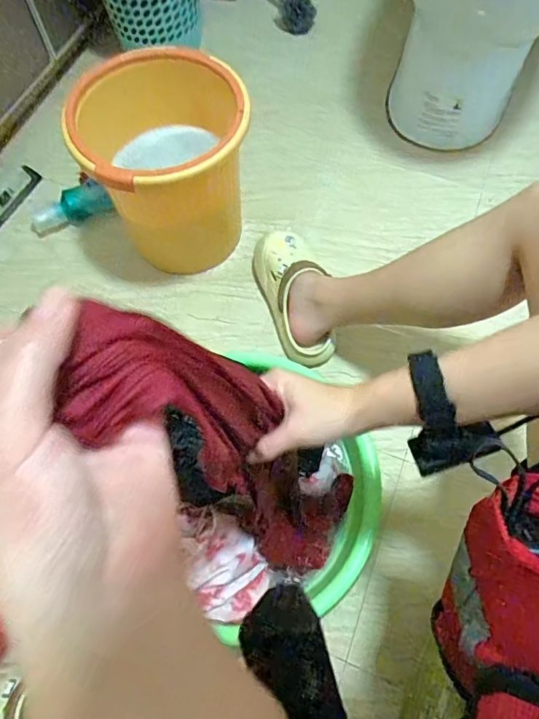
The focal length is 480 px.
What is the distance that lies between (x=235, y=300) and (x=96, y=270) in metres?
0.26

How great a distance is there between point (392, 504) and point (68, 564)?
0.65 metres

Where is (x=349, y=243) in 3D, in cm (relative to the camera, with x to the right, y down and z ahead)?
(15.4, -22.1, 91.9)

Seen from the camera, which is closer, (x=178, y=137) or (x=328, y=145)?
(x=178, y=137)

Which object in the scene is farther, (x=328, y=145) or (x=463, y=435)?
(x=328, y=145)

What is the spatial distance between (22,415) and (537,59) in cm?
117.4

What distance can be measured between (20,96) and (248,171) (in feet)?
1.75

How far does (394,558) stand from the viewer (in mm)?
699

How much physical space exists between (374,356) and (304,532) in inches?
13.58

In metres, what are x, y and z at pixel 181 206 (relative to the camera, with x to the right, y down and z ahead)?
(-0.140, -0.244, 0.766)

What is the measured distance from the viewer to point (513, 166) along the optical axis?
3.242ft

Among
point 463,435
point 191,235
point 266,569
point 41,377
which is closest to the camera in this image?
point 41,377

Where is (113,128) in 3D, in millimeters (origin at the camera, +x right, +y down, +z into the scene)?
(-276, -409, 853)

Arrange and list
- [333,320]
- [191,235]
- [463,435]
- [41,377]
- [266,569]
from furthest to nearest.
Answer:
1. [191,235]
2. [333,320]
3. [266,569]
4. [463,435]
5. [41,377]

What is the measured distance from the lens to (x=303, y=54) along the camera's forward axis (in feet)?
3.93

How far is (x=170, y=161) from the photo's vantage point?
0.82 m

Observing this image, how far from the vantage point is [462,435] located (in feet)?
1.27

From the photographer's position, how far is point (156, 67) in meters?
0.74

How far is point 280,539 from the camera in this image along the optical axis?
2.072 feet

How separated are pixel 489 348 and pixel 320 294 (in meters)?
0.39

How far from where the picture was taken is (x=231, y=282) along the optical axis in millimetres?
882

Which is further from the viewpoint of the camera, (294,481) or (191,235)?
(191,235)

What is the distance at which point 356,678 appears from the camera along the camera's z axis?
62.1 centimetres
